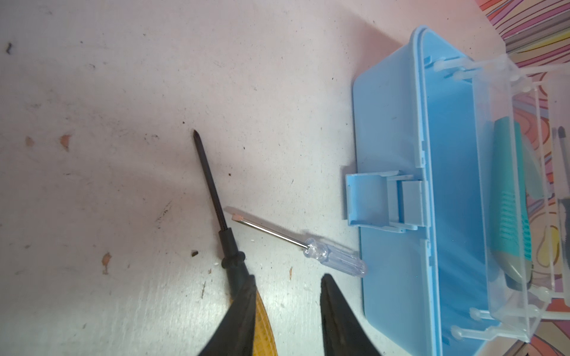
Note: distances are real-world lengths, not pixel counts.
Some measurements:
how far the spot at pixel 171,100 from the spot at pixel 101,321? Around 12.4 centimeters
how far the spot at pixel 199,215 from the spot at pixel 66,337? Around 8.1 centimeters
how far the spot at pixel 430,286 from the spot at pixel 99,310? Around 21.0 centimeters
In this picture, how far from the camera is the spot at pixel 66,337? Around 10.1 centimeters
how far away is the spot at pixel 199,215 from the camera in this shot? Around 13.5 centimeters
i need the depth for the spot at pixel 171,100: Around 13.0 centimeters
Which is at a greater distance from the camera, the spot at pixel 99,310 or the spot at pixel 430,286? The spot at pixel 430,286
